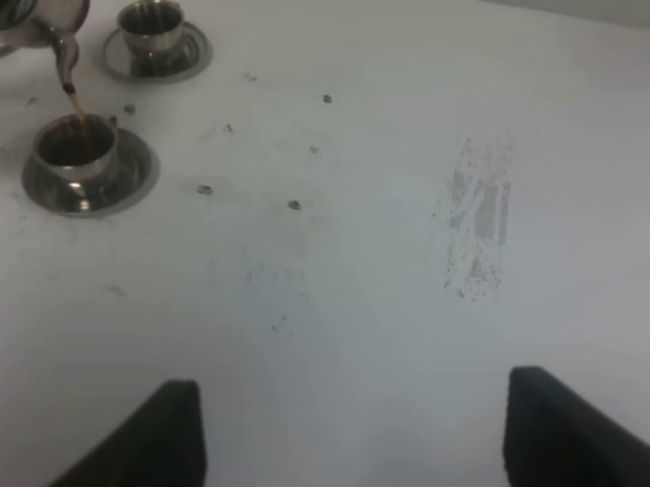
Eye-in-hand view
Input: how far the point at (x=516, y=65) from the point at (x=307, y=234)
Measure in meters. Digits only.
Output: 0.257
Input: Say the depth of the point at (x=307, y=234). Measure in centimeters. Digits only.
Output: 39.8
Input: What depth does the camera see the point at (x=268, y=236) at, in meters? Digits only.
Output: 0.397
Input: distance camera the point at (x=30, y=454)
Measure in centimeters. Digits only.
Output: 9.0
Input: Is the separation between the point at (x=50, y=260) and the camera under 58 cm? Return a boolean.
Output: True
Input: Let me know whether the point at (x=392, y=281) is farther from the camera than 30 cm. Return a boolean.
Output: True
